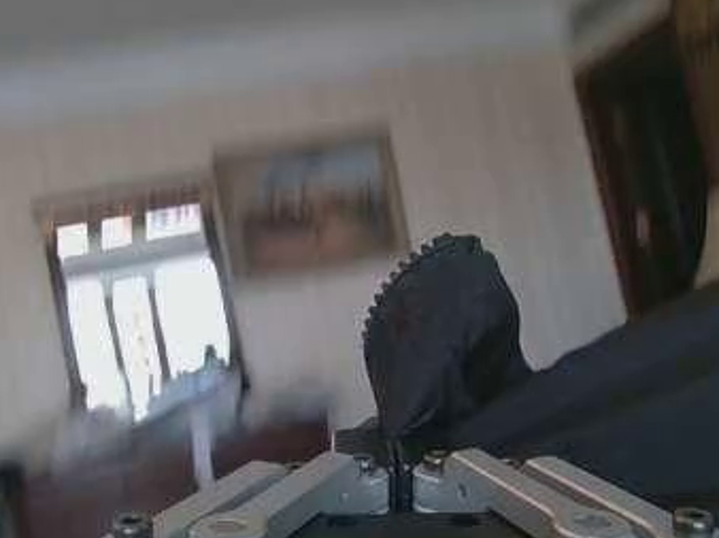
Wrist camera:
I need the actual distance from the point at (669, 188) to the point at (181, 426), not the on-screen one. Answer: 2.38 m.
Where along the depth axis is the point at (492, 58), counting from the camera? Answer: 3.98 m.
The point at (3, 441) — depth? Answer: 3.35 m.
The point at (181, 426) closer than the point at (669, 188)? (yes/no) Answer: Yes.
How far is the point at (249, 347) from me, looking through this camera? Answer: 3.61 m.
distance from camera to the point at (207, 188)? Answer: 3.61 m.
